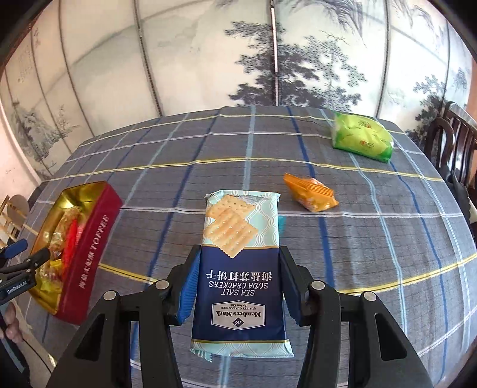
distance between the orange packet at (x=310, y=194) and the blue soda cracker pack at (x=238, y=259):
14.6 cm
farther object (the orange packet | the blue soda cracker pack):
the orange packet
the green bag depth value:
28.2 cm
